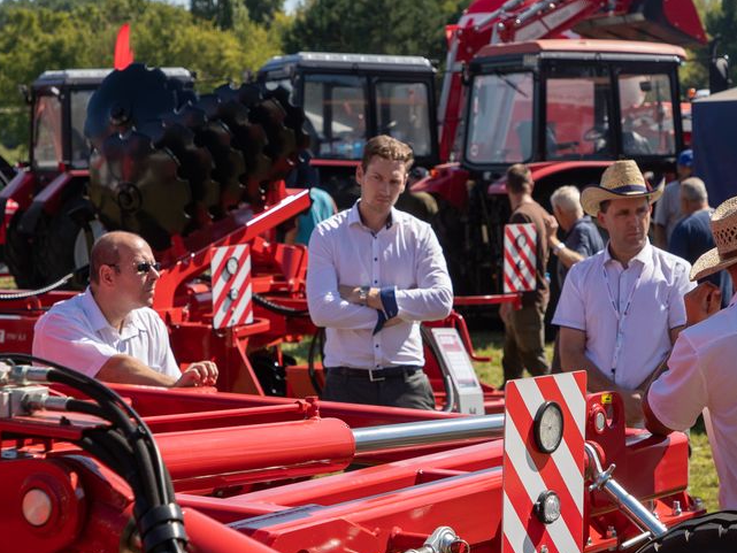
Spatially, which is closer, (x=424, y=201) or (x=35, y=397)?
(x=35, y=397)

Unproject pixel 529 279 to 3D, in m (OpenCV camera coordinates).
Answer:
(1.10, 0.02, 9.60)

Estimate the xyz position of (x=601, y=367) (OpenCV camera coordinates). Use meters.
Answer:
(0.87, 0.34, 5.24)

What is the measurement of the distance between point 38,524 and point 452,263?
39.0ft

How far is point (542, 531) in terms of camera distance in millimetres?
3082

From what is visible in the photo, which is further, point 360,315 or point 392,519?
point 360,315

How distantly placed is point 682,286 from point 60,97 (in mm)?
11850

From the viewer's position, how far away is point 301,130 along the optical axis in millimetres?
8380

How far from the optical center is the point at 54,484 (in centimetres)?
223

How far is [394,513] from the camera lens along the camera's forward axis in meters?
2.95

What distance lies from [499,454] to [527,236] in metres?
6.12

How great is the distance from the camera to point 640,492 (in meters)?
3.90

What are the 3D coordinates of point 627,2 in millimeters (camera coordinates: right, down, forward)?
(3067, -3238, 16849)

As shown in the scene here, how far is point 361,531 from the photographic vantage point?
2.79 meters

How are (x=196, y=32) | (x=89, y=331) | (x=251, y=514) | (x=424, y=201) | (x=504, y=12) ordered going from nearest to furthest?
(x=251, y=514), (x=89, y=331), (x=424, y=201), (x=504, y=12), (x=196, y=32)

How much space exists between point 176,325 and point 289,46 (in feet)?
138

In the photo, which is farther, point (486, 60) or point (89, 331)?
point (486, 60)

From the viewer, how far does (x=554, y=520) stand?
10.2ft

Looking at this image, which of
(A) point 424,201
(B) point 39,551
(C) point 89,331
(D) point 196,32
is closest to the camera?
(B) point 39,551

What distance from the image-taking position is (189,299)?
795 centimetres

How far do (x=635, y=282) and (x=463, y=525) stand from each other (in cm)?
225

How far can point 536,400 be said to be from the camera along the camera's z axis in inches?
119

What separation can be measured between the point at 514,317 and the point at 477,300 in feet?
1.08
